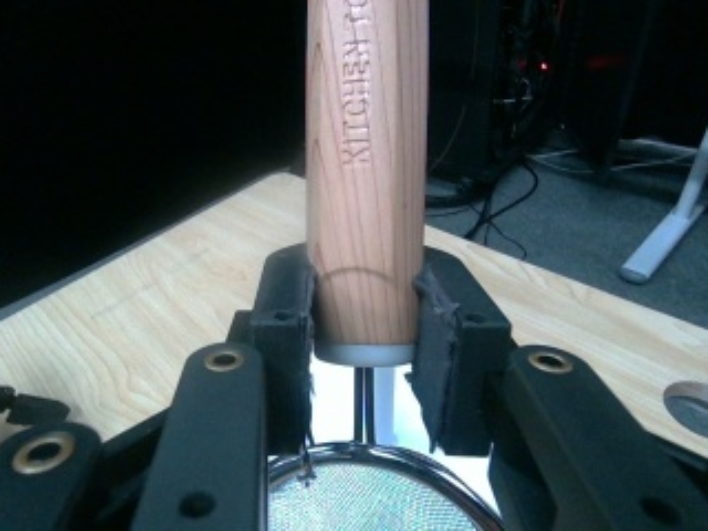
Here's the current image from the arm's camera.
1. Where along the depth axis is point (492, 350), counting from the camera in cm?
7.5
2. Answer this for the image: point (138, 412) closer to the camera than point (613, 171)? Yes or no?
Yes
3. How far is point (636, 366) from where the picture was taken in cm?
39.1
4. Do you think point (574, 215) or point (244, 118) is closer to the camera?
point (244, 118)
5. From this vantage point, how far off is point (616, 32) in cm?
146.1
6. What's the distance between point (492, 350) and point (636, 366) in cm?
37.8
